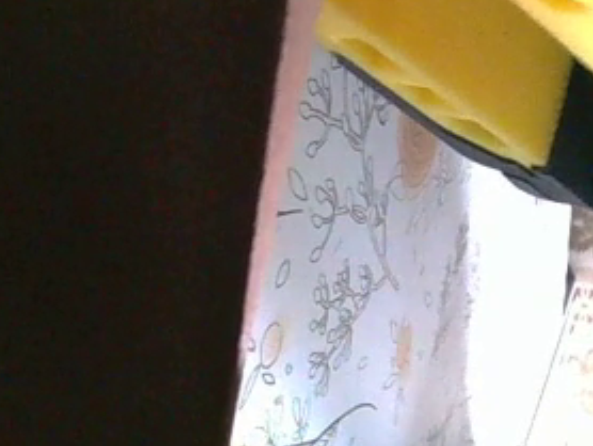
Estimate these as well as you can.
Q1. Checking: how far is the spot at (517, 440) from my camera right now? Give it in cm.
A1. 49.0 cm.

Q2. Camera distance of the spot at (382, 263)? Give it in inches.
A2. 8.6 in.

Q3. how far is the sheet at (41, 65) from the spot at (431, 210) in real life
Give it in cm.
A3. 18.3 cm.

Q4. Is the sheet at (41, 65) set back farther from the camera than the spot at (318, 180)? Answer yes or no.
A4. No.

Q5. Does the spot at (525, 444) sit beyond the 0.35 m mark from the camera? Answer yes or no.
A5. Yes.

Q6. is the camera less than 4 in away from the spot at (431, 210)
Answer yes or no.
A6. No.

